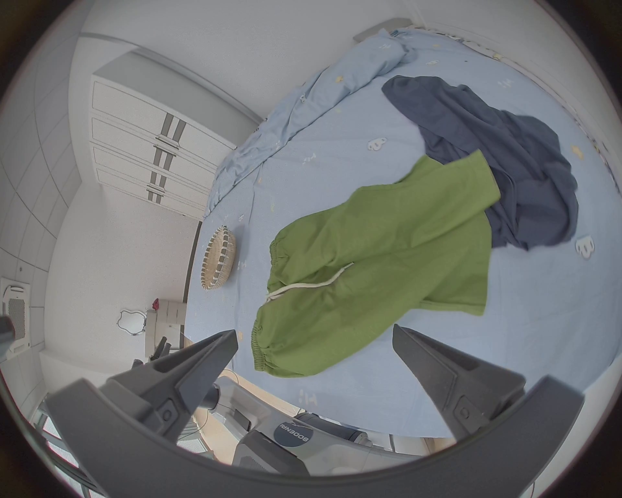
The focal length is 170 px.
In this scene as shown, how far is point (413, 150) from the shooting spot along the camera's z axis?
277 millimetres

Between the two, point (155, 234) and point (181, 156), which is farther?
point (155, 234)

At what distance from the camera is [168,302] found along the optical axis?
7.700 feet

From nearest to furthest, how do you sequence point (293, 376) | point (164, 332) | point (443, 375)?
point (443, 375) < point (293, 376) < point (164, 332)

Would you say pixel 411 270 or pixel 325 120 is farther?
pixel 325 120

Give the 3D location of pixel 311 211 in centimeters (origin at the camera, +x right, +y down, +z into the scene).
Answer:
(0.4, -9.5, 42.0)

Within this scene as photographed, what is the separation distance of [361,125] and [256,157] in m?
0.562

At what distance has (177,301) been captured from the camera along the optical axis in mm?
2607

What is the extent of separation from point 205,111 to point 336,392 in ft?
5.978

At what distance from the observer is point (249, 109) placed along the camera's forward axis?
4.257ft

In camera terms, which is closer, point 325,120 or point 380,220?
point 380,220

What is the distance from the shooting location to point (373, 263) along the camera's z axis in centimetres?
27.4

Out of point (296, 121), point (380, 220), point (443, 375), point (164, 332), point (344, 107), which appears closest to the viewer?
point (443, 375)

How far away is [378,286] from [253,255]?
0.422m

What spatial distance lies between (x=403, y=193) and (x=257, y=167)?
0.756 meters

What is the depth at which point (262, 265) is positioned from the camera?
0.498 m

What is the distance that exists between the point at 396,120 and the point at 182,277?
3.765 m

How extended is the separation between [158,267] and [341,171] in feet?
11.666

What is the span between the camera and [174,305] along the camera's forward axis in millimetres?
2424

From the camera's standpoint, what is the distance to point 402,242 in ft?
0.765

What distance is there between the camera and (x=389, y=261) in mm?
258

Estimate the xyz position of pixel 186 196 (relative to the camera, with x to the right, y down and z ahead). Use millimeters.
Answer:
(-1518, -642, 1726)

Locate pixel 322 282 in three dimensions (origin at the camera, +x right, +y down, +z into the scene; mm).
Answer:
(22, 62, 308)
